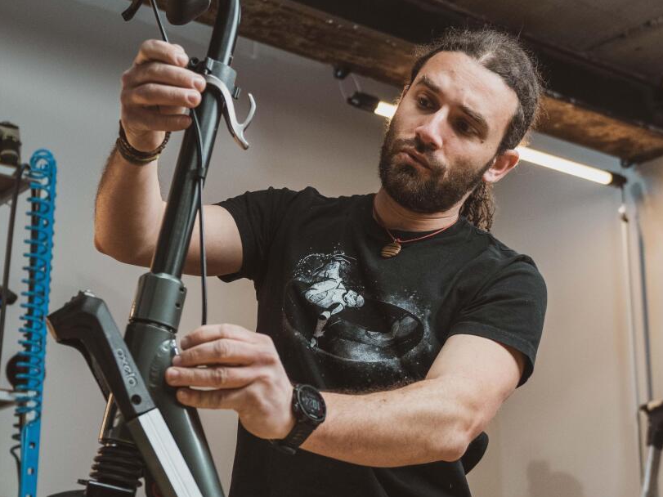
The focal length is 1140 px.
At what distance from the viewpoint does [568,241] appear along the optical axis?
4368 mm

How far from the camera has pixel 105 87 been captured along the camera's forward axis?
3439mm

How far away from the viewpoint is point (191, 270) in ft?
4.22

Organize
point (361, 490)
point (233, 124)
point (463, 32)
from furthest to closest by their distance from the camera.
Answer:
1. point (463, 32)
2. point (361, 490)
3. point (233, 124)

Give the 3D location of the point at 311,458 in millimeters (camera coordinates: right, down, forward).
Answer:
(-25, 250, 1357)

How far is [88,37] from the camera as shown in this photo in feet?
11.3

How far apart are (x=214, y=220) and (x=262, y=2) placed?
184 centimetres

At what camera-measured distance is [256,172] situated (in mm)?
3691

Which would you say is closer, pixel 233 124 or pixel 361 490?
pixel 233 124

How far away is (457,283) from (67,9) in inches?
92.7

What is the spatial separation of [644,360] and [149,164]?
10.6ft

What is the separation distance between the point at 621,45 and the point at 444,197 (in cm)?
270

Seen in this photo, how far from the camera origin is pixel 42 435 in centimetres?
309

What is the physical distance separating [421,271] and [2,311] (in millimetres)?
1634

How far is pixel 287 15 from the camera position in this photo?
3266mm

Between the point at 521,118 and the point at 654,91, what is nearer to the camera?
the point at 521,118

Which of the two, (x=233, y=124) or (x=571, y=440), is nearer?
(x=233, y=124)

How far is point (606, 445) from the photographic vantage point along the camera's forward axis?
159 inches

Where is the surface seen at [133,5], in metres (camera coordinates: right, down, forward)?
(-0.18, -0.22, 1.01)

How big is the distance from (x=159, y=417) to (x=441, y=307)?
0.66 meters

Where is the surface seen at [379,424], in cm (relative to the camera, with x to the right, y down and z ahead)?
(4, 14, 93)

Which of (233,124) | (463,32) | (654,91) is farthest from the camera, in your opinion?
(654,91)

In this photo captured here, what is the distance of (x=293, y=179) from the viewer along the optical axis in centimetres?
378
